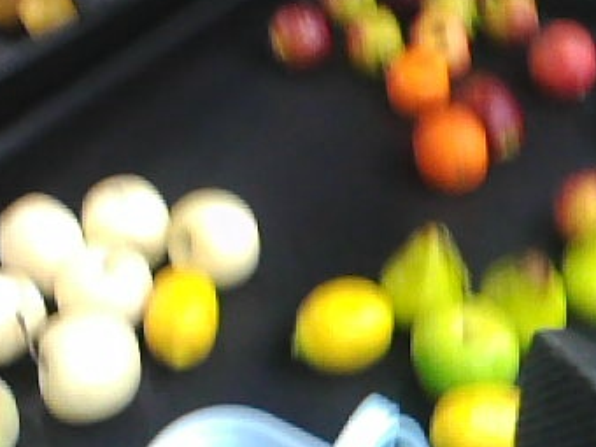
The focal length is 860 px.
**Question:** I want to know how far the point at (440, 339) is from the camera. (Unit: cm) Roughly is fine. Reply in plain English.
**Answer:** Close to 69cm.

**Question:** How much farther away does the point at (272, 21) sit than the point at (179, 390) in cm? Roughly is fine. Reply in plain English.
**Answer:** About 47cm.

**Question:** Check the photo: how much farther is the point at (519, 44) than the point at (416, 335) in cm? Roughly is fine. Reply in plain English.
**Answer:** Approximately 46cm.

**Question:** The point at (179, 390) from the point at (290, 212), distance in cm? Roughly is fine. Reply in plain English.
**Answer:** Close to 25cm.

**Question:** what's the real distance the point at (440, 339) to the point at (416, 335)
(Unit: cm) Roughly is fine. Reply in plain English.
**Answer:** About 3cm apart.

